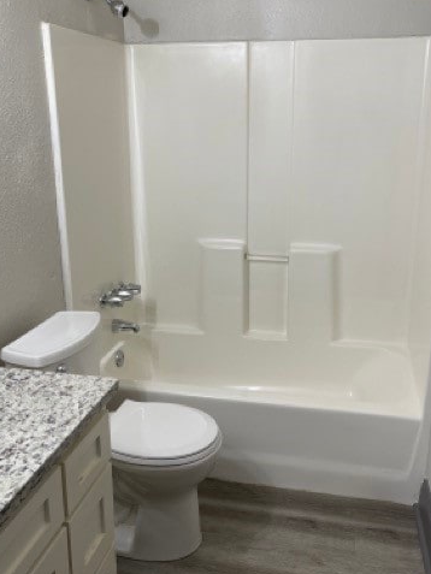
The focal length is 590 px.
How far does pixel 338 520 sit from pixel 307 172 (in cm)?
151

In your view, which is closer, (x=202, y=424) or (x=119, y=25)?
(x=202, y=424)

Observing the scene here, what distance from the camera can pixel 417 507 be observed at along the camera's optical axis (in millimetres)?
2335

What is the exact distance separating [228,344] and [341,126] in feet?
3.96

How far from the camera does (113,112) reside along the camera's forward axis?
2.68 m

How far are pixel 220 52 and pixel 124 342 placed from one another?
1.43 metres

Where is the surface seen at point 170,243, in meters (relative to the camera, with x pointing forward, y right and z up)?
(2.98, -0.23, 0.22)

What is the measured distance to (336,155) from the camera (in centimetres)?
269

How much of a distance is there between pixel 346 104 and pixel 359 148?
0.21 metres

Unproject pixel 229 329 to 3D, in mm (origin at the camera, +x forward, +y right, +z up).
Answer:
(2996, 71, -213)

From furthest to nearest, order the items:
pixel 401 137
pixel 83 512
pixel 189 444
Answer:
pixel 401 137
pixel 189 444
pixel 83 512

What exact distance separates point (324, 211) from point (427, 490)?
1285mm

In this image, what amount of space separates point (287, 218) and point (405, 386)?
3.10ft

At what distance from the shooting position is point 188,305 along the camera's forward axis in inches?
120

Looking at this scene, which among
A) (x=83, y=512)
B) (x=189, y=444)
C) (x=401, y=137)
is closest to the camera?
(x=83, y=512)

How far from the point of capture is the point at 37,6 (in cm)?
202

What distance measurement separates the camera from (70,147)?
2.28 m

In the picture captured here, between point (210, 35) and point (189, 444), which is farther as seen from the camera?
point (210, 35)

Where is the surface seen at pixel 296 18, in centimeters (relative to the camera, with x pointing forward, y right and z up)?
(258, 37, 121)

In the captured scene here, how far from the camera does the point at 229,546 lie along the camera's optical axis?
2.18 meters

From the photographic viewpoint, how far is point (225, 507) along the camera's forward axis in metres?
2.39

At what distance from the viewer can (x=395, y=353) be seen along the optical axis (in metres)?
2.81

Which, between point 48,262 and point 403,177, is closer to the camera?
point 48,262
